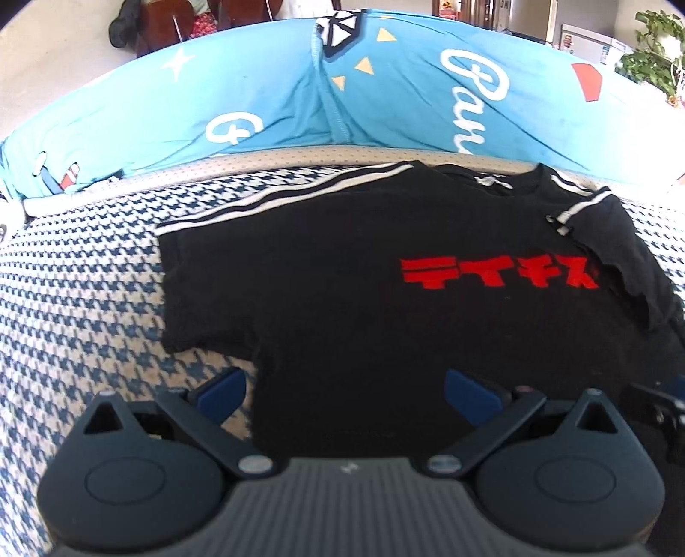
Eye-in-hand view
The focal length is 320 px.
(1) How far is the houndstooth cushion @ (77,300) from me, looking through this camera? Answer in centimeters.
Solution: Around 23 centimeters.
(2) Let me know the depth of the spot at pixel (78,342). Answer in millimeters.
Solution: That's 207 millimeters.
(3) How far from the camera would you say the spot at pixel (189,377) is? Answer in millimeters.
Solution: About 193 millimeters from the camera.
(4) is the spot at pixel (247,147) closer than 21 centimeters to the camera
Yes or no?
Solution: No
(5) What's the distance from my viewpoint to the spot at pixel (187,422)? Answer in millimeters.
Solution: Its depth is about 72 millimeters.
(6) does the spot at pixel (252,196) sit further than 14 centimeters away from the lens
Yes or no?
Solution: Yes
